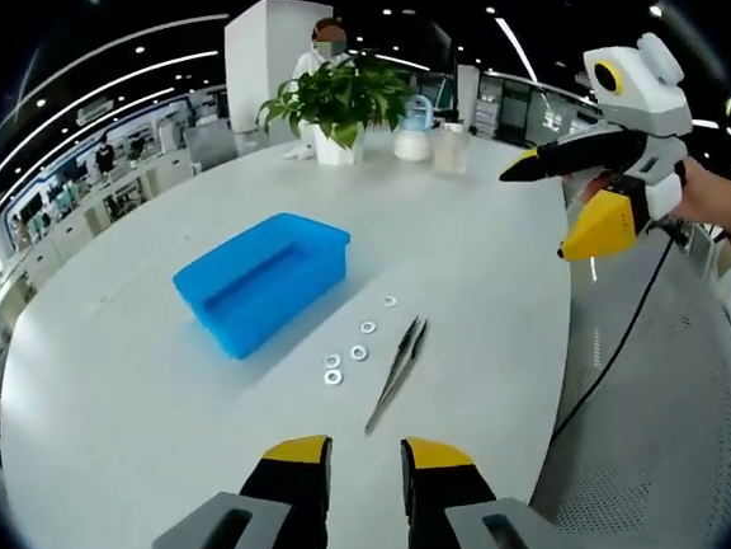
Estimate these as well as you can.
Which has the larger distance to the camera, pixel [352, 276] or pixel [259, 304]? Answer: Pixel [352, 276]
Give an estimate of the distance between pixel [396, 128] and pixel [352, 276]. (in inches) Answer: Roughly 23.5 inches
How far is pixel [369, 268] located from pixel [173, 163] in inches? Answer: Roughly 87.5 inches
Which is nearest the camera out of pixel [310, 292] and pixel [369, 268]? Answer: Pixel [310, 292]
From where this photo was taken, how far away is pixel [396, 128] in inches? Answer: Roughly 28.1 inches
